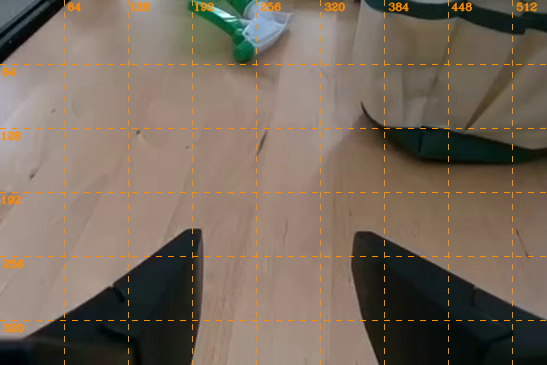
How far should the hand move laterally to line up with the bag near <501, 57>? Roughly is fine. Right by 139 mm.
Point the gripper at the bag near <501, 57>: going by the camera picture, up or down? Up.
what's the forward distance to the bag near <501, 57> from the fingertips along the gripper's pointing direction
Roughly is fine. 164 mm.
